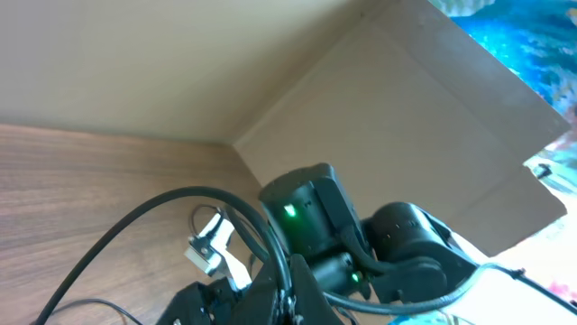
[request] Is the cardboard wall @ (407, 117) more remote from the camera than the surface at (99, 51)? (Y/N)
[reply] Y
